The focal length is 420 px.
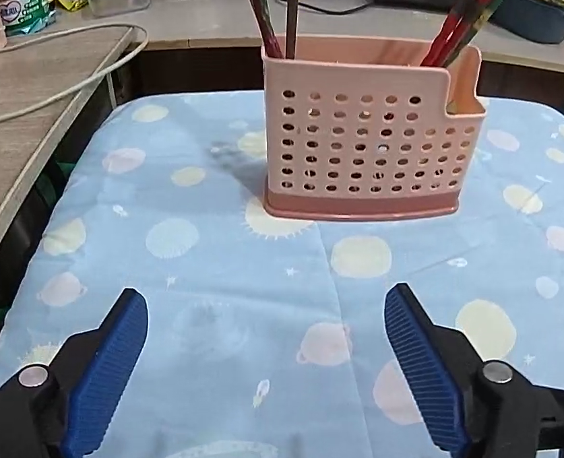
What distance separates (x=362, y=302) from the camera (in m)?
0.305

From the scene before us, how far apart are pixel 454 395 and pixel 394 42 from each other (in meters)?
0.313

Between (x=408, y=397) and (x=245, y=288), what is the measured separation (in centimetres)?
14.4

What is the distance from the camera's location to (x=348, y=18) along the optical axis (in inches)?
26.94

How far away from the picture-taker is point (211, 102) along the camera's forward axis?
0.514 meters

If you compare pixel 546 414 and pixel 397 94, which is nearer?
pixel 546 414

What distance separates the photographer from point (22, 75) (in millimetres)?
441

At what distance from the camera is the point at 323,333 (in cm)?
28.7

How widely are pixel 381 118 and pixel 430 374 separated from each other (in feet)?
0.806

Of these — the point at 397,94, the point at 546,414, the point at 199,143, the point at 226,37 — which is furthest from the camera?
the point at 226,37

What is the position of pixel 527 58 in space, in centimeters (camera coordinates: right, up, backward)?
(46.0, 29.9, -62.1)

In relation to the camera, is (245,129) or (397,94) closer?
(397,94)

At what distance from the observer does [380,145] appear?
0.322 metres

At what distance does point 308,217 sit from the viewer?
1.202 ft

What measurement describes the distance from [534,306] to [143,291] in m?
0.317

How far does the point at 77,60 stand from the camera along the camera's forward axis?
47.0cm

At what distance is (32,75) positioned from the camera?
0.442 metres

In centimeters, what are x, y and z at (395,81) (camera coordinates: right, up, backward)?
(8.2, 10.3, -27.4)

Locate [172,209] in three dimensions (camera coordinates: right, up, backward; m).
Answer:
(-0.100, 0.017, -0.372)

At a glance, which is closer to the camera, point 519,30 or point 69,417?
point 69,417

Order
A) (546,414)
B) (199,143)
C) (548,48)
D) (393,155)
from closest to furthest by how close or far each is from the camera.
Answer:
(546,414)
(393,155)
(199,143)
(548,48)

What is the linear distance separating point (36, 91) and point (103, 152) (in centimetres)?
12.0

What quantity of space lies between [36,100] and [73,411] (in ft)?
1.453
